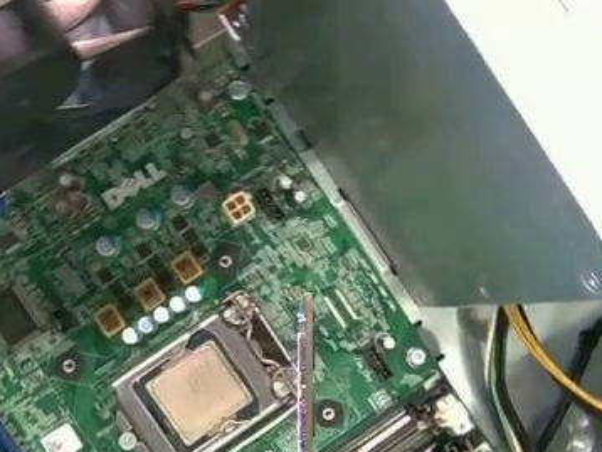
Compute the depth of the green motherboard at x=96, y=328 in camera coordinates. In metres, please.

Roughly 0.267 m

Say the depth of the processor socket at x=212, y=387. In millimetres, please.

Roughly 264 mm

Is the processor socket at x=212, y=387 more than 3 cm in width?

Yep

